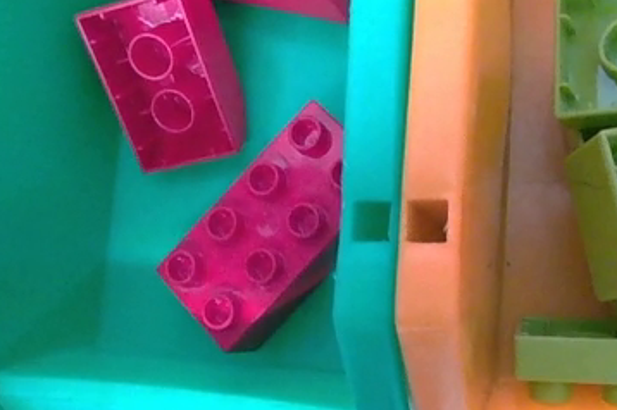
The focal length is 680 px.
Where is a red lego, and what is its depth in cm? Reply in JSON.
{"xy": [259, 250], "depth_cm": 17.3}
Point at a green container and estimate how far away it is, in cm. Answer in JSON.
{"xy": [2, 233], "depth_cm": 16.9}
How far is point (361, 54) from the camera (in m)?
0.115
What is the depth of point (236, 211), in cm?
17.8
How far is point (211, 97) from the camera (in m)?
0.194
